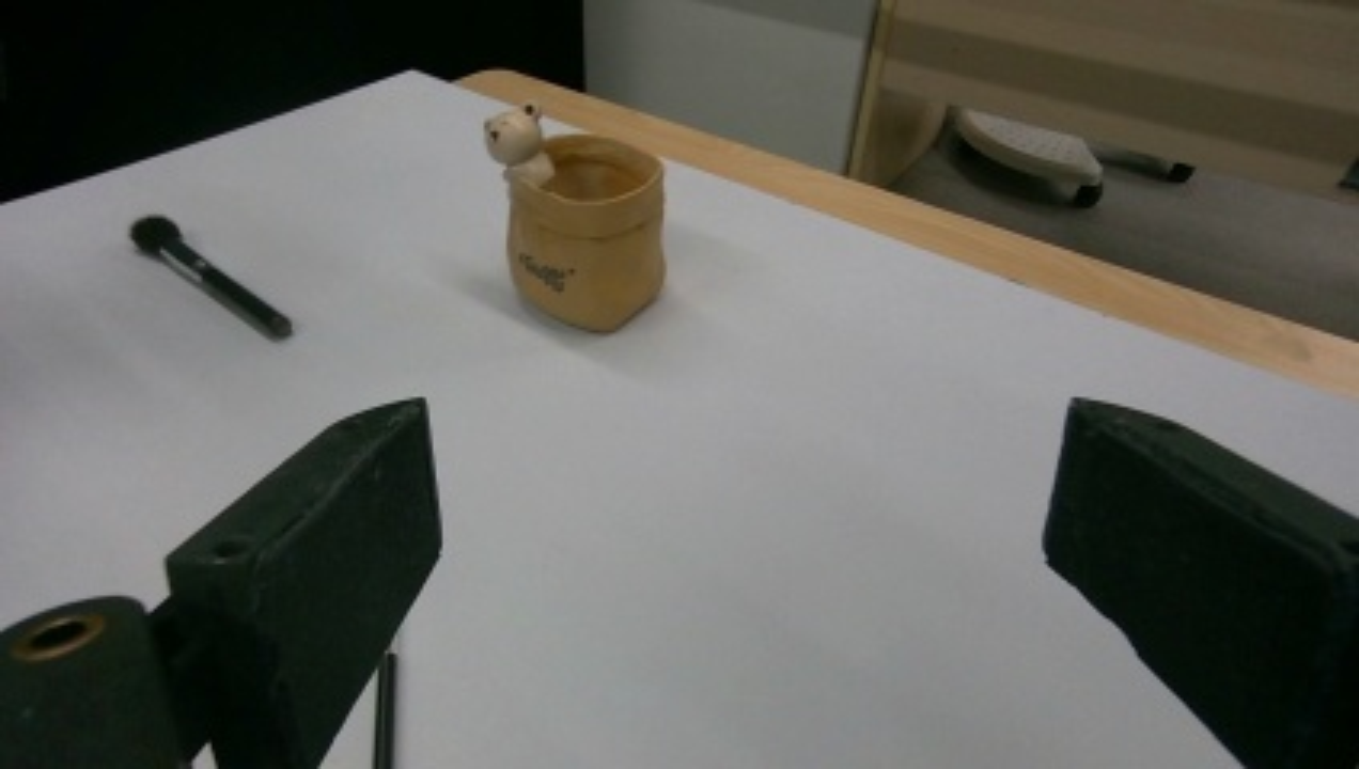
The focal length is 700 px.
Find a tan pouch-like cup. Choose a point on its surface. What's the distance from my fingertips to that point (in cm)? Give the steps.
Where the fingertips would meet: at (733, 424), depth ≈ 11.2 cm
Tan pouch-like cup: at (581, 248), depth ≈ 33.1 cm
Ahead = object depth - fingertip depth = 33.1 - 11.2 = 21.9 cm
Right of the fingertips ≈ -5.5 cm
Down from the fingertips ≈ -7.1 cm
Total distance = √(ahead² + right² + down²) = √(21.9² + (-5.5)² + (-7.1)²) = 23.7 cm
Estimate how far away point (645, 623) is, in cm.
24.8
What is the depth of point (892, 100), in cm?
154.0
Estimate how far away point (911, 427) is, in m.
0.321
